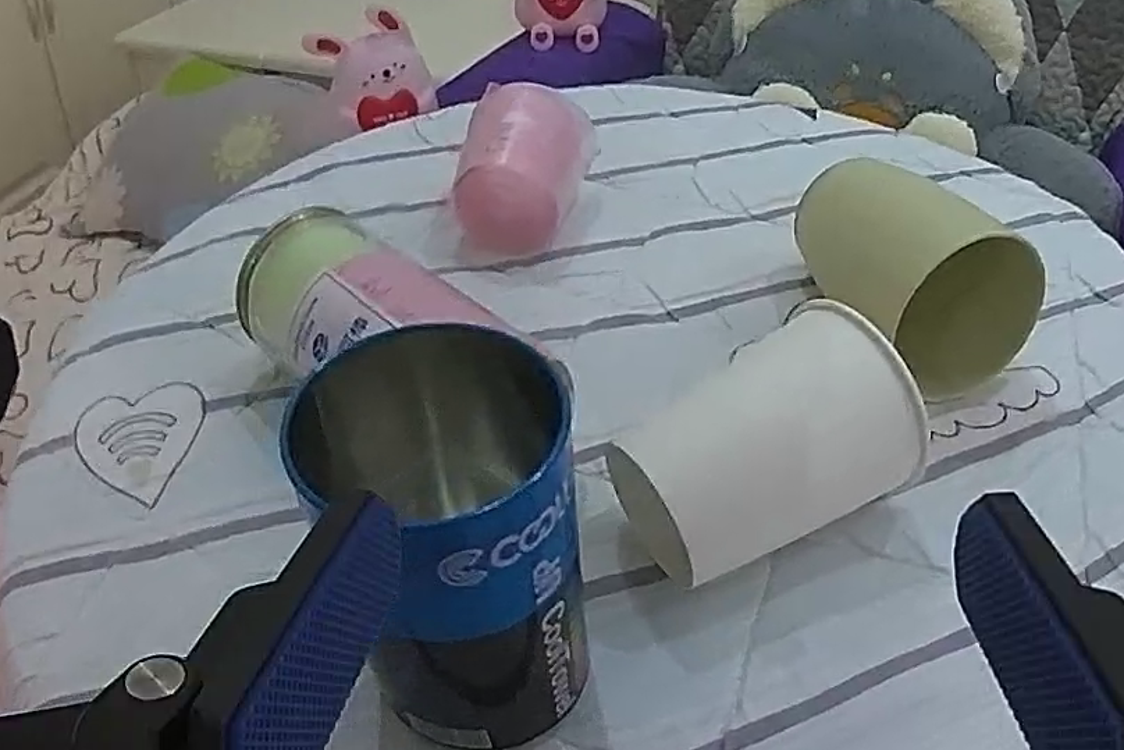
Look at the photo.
The real-world width of the pink cup near <523, 160> is close to 58 millimeters.
Between the pink cup near <523, 160> and the green cup near <895, 248>, the one that lies farther from the camera is the pink cup.
The white paper cup near <810, 423> sits 252 millimeters from the camera.
The physical length of the pink cup near <523, 160> comes to roughly 85 millimeters.
